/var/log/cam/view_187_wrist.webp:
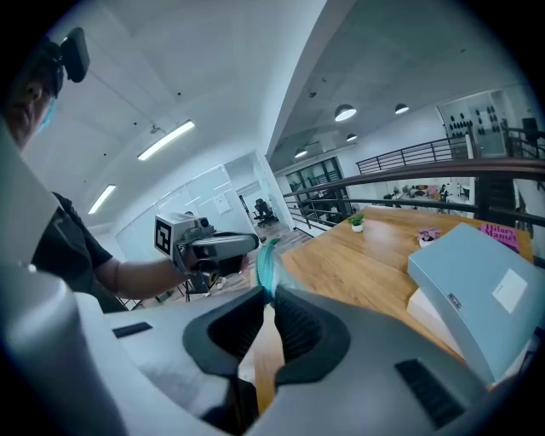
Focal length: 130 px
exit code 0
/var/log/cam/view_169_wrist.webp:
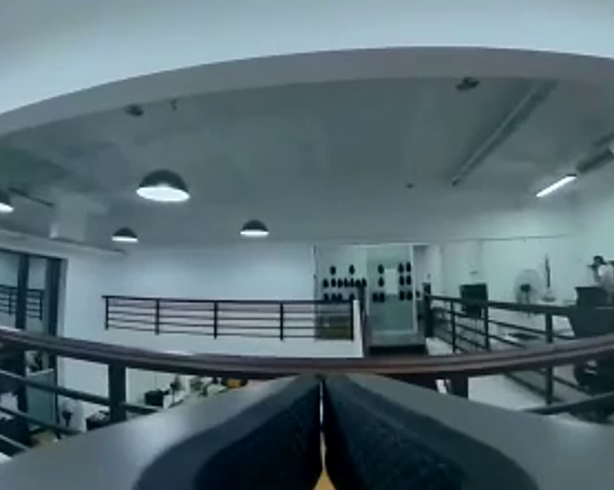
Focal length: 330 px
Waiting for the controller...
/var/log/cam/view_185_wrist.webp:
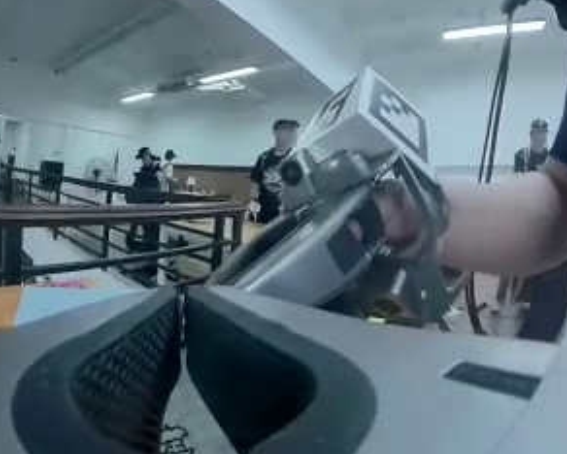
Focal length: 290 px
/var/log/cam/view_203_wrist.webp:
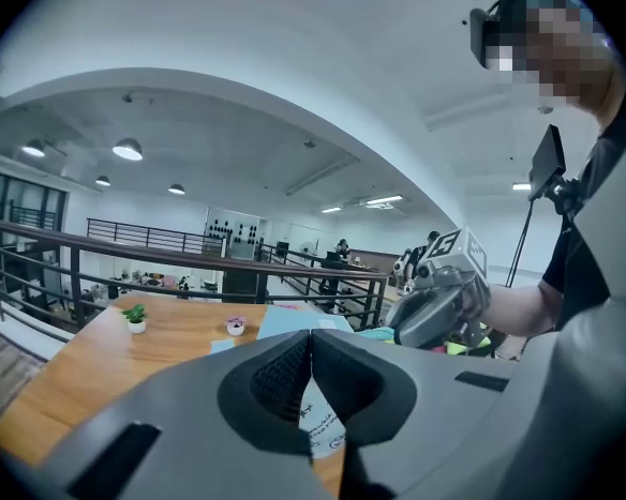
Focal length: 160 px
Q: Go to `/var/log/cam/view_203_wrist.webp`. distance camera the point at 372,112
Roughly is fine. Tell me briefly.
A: About 1.3 metres from the camera.
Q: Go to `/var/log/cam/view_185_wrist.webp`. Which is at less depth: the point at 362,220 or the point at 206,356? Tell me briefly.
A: Going with the point at 206,356.
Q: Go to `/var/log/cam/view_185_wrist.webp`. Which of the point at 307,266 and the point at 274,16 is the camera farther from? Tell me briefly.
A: the point at 274,16
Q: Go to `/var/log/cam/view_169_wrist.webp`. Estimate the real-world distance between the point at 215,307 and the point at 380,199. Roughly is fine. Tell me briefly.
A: Somewhere around 4.1 metres.
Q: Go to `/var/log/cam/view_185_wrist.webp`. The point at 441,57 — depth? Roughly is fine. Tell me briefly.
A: I'd say 4.1 metres.
